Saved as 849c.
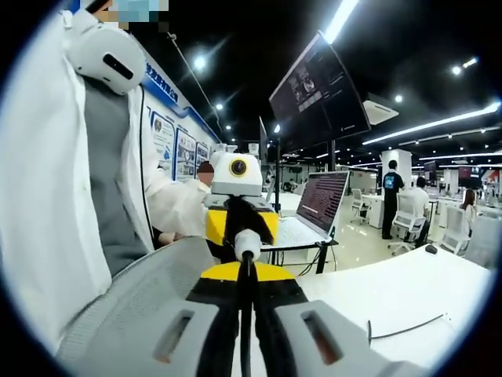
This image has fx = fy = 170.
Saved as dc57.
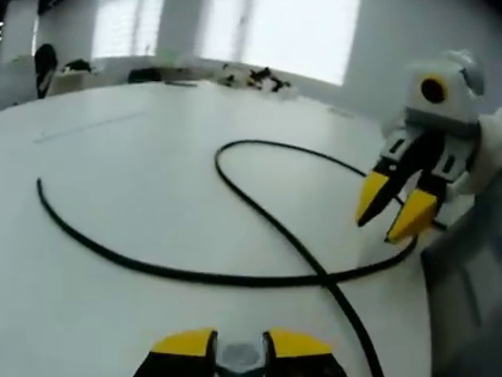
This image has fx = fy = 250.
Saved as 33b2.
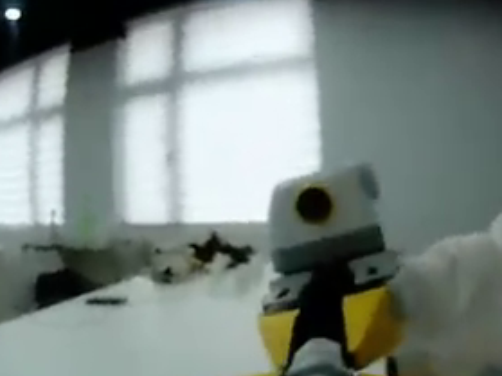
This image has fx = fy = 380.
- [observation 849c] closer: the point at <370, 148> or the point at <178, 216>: the point at <178, 216>
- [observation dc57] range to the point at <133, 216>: 0.20 meters
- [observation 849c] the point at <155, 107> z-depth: 1.72 meters
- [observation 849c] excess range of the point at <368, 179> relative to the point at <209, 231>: 4.59 meters
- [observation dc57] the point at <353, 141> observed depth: 0.72 meters
